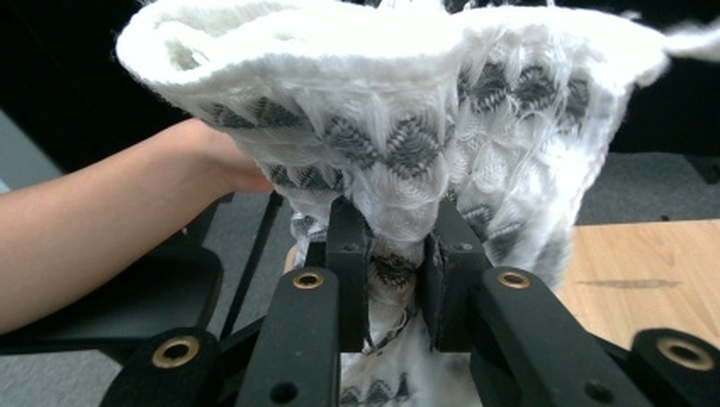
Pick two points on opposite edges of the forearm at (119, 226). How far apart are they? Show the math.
Actual size ≈ 7.4 cm
Edge pixels: (89, 166), (136, 260)
Size in pixels = √((136 − 89)² + (260 − 166)²) = 105 px
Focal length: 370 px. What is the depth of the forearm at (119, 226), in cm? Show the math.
Depth = focal length × actual size ÷ size in pixels = 370 × 7.4 ÷ 105 = 26.1 cm
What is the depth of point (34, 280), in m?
0.244
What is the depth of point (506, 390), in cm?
6.2
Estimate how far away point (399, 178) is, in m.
0.072
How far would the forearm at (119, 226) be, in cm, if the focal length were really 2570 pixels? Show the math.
Depth = focal length × actual size ÷ size in pixels = 2570 × 7.4 ÷ 105 = 181.1 cm
